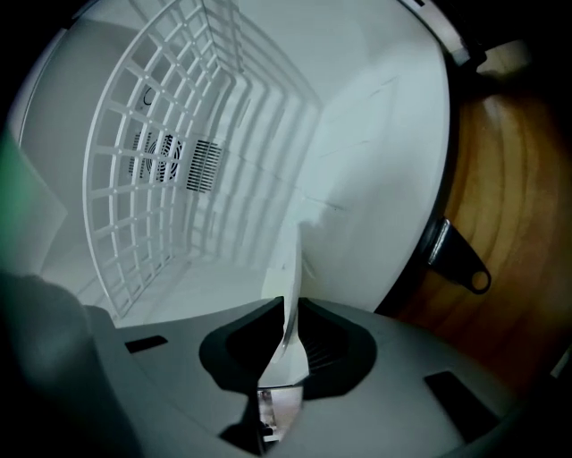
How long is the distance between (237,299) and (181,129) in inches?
11.51

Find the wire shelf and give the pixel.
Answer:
[171, 162]

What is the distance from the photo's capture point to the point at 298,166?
0.750 feet

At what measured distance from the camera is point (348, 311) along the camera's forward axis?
0.07m

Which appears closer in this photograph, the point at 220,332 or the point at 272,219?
the point at 220,332

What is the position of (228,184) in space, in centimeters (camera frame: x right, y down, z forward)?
(-10.8, -8.5, 22.5)

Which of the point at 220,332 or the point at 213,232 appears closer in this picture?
the point at 220,332

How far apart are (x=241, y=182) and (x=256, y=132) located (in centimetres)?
9.2

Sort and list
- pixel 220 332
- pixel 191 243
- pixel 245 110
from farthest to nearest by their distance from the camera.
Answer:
pixel 191 243, pixel 245 110, pixel 220 332

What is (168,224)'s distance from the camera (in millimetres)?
194

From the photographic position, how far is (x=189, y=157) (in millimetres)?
186

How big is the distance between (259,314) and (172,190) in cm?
23.5

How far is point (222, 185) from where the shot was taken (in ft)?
0.73

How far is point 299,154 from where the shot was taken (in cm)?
22.2

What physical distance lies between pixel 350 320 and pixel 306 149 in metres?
0.25

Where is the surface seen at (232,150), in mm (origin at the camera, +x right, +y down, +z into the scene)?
(-97, -142, 207)

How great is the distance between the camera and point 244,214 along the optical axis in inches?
9.65

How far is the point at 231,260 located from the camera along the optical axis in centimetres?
27.0
